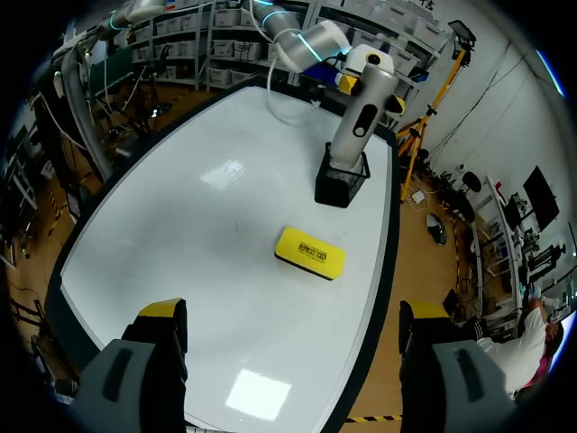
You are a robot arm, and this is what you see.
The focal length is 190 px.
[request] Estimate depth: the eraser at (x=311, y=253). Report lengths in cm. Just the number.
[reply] 29.1
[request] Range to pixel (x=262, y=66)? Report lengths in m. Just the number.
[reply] 1.645
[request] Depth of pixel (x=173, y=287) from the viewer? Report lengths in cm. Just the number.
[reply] 23.7
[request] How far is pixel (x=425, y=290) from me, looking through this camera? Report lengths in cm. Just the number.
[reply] 122.6
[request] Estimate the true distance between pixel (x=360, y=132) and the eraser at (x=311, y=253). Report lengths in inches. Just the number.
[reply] 7.8
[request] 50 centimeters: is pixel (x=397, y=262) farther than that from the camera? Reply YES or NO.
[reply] YES.
